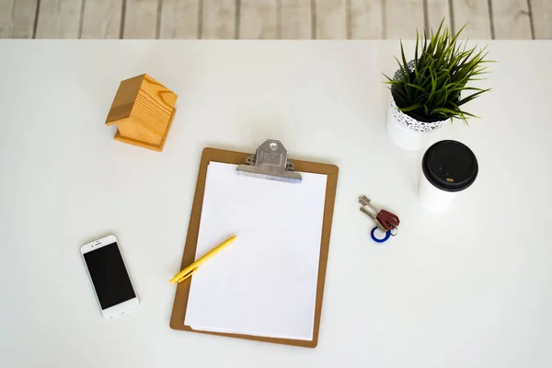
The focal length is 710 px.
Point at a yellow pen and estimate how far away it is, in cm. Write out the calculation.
Location: (201, 261)
Edge pixels: (170, 282), (236, 235)
Apparent size = sqrt((236 - 170)^2 + (282 - 235)^2) = 81 px
True size ≈ 13.7 cm
Distance from the camera = focal length * true size / apparent size = 710 * 13.7 / 81 = 120.1 cm
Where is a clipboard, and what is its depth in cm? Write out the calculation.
Location: (195, 234)
Edge pixels: (219, 335), (285, 151)
Apparent size = sqrt((285 - 219)^2 + (335 - 151)^2) = 195 px
True size ≈ 34.0 cm
Distance from the camera = focal length * true size / apparent size = 710 * 34.0 / 195 = 123.8 cm
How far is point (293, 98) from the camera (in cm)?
130.4
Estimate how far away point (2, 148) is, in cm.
130.3
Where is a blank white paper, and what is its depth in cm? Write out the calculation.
Location: (258, 256)
Edge pixels: (248, 333), (267, 180)
Apparent size = sqrt((267 - 248)^2 + (333 - 180)^2) = 154 px
True size ≈ 26.0 cm
Distance from the camera = focal length * true size / apparent size = 710 * 26.0 / 154 = 119.9 cm
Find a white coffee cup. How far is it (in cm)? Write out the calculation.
Location: (445, 173)
Edge pixels: (426, 208), (463, 143)
Apparent size = sqrt((463 - 426)^2 + (208 - 143)^2) = 75 px
True size ≈ 11.8 cm
Distance from the camera = focal length * true size / apparent size = 710 * 11.8 / 75 = 111.7 cm
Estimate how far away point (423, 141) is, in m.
1.238
